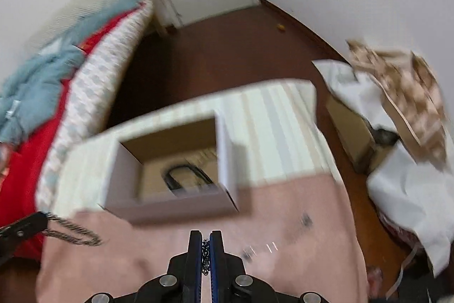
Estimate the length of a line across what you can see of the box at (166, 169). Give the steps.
Physical span ~ 13.9 cm
Edge pixels: (162, 129), (173, 219)
Apparent span = sqrt((173 - 162)**2 + (219 - 129)**2) = 91 px
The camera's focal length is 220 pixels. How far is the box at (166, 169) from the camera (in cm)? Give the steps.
Distance from the camera = focal length * physical span / apparent span = 220 * 13.9 / 91 = 33.6 cm
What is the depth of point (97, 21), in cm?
133.7
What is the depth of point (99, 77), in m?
0.704
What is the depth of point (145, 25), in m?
1.206
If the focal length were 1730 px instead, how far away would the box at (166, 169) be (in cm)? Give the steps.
Distance from the camera = focal length * physical span / apparent span = 1730 * 13.9 / 91 = 264.3 cm
